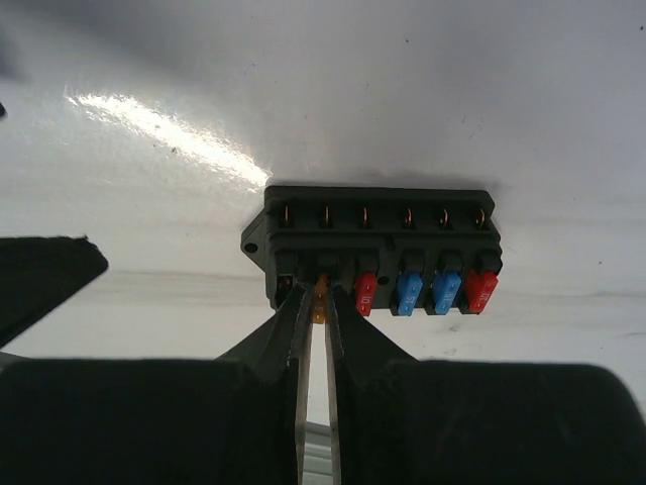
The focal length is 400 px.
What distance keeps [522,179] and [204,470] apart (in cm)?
16.6

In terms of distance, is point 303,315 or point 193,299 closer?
point 303,315

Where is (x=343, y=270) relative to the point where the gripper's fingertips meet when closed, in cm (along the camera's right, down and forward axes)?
(1.2, -0.9, 0.1)

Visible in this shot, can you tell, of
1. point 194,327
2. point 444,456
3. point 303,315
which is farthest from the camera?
point 194,327

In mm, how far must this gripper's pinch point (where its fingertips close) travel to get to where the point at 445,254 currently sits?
53

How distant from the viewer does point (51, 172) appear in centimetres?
14.7

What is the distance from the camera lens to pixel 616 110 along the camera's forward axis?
147 millimetres

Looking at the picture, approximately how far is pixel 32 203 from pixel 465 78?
17.1 centimetres

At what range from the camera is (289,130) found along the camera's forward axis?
0.471 feet

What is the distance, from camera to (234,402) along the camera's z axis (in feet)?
0.137

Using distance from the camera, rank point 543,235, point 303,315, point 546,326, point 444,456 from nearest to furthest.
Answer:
point 444,456, point 303,315, point 543,235, point 546,326

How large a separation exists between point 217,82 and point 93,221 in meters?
0.081

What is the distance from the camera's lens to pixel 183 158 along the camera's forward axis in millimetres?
147

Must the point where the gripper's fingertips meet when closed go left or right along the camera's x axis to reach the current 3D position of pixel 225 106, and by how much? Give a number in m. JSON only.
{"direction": "left", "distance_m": 0.029}

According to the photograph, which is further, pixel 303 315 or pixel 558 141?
pixel 558 141

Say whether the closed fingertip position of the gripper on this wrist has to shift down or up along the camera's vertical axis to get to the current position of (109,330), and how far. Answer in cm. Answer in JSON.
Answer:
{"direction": "down", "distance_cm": 2.7}

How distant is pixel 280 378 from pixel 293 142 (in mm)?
100

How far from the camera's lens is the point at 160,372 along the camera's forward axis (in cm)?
3.3

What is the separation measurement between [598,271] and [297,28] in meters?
0.189

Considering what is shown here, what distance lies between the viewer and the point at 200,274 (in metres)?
0.186

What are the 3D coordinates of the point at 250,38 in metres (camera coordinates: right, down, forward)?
(-0.023, -0.064, 0.123)

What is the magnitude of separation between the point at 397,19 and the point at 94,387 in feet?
0.422

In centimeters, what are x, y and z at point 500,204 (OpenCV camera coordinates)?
(7.6, -1.8, 17.2)

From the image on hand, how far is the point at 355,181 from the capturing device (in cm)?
15.9

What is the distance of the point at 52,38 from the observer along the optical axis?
11.9cm

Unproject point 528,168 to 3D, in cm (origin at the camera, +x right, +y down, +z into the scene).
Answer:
(8.3, -3.1, 16.1)

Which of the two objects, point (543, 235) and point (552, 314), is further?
point (552, 314)
